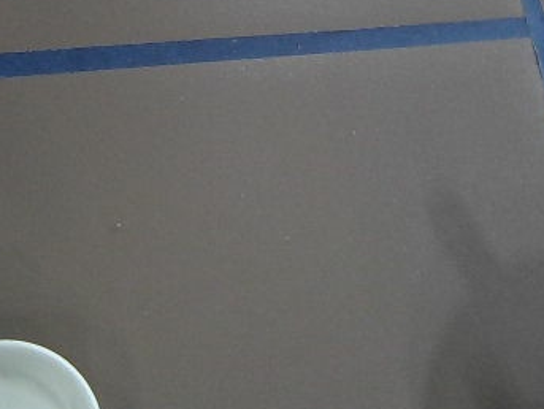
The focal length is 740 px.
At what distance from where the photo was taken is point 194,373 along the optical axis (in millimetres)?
267

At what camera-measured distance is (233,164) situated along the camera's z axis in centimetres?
28.5

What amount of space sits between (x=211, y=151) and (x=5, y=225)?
0.081 m

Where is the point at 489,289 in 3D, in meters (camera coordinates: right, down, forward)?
(0.086, 0.034, 0.303)

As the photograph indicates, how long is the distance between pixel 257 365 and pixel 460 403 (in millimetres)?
81

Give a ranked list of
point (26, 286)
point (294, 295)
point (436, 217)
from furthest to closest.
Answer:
point (436, 217) → point (294, 295) → point (26, 286)

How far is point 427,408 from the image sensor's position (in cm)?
28.7

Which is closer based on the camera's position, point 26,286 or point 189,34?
point 26,286

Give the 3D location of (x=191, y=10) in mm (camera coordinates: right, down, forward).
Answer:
(-33, -79, 293)

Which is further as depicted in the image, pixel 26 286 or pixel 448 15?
pixel 448 15

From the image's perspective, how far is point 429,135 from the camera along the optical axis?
1.015 feet

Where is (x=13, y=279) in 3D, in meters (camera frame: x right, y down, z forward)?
(-0.091, 0.026, 0.257)

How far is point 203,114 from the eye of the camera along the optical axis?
286 mm

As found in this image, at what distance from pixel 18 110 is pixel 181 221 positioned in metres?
0.073

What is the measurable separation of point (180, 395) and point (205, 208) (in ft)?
0.223

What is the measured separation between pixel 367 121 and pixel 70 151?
4.70 inches

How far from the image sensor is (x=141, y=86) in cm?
28.2

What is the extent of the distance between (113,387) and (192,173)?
8.3 centimetres

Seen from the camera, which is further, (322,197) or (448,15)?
(448,15)

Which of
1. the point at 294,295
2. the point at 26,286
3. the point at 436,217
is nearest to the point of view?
the point at 26,286

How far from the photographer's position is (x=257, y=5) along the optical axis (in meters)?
0.301

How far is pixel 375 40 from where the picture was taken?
1.022 feet

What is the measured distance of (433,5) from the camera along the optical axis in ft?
1.057
